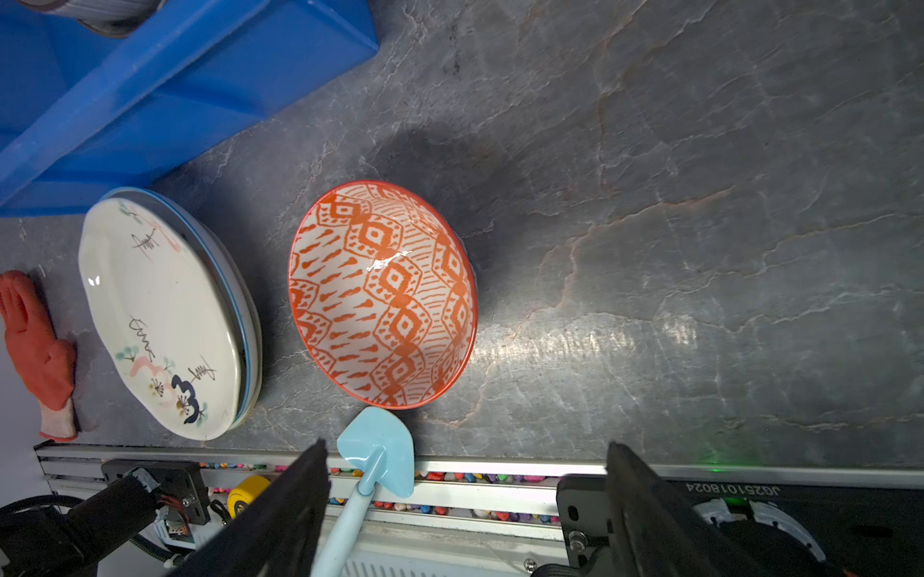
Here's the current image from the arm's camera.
Assuming x increases rightward, does the blue bin located at (x=113, y=109) have a larger x-coordinate than the image's centre pixel?
A) yes B) no

B

Which side edge of the image is the blue bin located at (x=113, y=109) not close to, left or right?
A) right B) left

A

